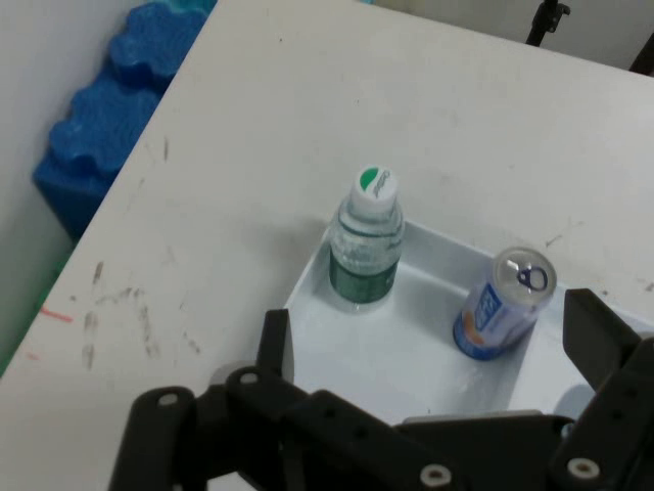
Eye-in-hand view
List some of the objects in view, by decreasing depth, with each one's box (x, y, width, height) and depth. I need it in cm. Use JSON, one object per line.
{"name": "blue foam block", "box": [109, 2, 97, 90], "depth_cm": 81.3}
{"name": "blue foam block", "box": [34, 69, 126, 169], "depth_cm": 72.8}
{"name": "white plastic tray", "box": [286, 223, 307, 200], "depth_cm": 56.6}
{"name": "blue beverage can", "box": [453, 248, 104, 112], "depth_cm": 46.4}
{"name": "clear plastic water bottle", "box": [329, 168, 76, 136], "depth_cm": 45.5}

